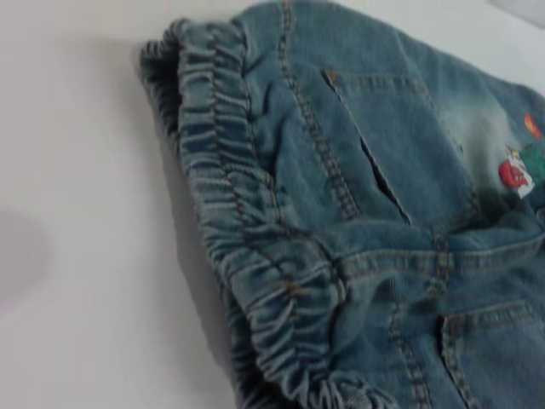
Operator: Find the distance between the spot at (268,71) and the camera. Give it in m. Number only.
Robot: 0.269
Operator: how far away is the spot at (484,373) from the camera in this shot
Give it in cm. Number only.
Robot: 28.1
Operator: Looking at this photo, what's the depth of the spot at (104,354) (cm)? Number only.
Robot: 17.8
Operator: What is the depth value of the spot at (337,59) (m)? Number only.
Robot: 0.322
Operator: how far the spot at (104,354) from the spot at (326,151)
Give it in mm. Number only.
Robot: 152
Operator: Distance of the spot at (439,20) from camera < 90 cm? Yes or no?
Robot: Yes.
